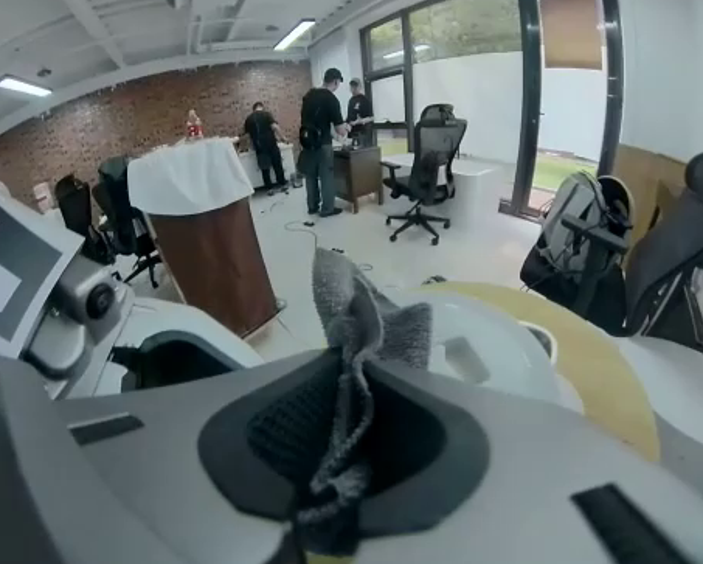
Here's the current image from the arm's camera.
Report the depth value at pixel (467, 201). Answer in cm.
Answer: Looks like 191.4 cm.
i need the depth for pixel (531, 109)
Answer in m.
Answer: Depth: 1.495 m.
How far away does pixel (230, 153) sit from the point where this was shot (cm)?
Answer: I'd say 69.8 cm.
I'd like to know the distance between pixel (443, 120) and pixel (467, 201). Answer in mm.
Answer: Estimated: 835 mm.
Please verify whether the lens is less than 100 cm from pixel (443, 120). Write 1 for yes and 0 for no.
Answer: 0
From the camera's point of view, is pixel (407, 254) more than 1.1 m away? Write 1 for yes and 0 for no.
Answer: 1
